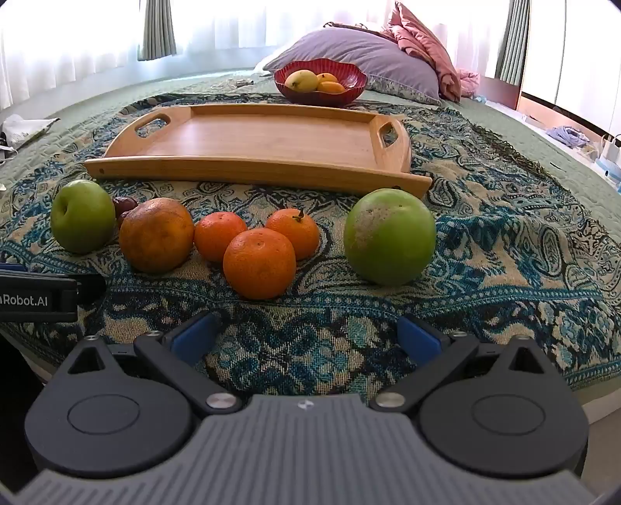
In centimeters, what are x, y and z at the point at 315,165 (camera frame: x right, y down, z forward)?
(0.6, -7.1, 24.3)

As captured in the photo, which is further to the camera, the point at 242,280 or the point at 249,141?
the point at 249,141

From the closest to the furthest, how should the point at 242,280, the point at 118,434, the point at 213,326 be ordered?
the point at 118,434, the point at 213,326, the point at 242,280

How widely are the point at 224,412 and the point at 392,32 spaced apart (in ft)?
4.48

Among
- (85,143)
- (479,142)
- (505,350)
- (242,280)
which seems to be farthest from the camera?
(479,142)

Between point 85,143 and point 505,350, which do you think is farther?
point 85,143

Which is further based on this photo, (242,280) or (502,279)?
(502,279)

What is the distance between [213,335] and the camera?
126mm

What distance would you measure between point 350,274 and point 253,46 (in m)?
1.80

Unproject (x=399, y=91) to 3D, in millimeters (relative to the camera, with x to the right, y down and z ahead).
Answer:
(302, -518, 825)

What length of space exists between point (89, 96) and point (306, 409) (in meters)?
1.76

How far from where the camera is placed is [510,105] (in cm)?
136.4

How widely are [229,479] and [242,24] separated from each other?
195.3 centimetres

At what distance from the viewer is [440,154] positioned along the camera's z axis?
1.151 feet

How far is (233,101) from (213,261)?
0.52 metres

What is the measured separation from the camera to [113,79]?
118.9 centimetres

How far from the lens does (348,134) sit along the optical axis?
1.238ft

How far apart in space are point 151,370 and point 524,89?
6.471ft

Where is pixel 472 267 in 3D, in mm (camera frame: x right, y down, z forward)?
(116, 14, 181)

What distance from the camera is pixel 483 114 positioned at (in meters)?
0.81

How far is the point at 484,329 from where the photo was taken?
13.8 cm

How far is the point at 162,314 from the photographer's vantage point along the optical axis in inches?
5.71

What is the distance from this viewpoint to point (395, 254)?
0.15 m
